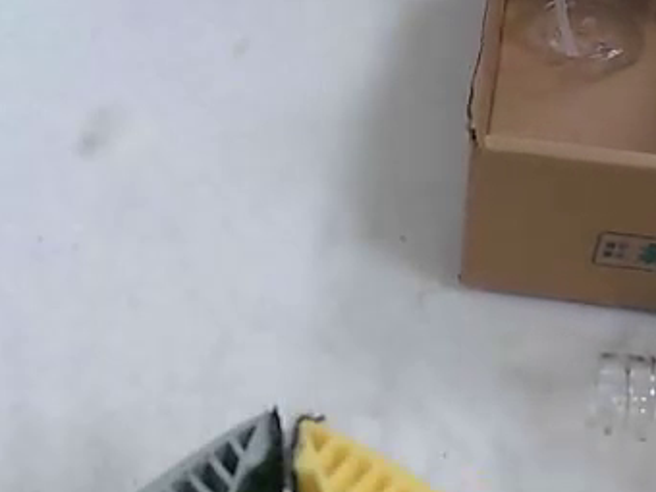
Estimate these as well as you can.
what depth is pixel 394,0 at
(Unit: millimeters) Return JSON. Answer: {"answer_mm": 354}
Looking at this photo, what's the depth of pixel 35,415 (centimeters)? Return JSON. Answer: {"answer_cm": 24.5}
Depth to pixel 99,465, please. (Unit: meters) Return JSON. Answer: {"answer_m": 0.234}
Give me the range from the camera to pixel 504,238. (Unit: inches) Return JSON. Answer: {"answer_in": 9.3}
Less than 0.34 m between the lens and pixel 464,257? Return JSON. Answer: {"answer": true}
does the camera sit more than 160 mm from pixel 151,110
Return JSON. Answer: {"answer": true}
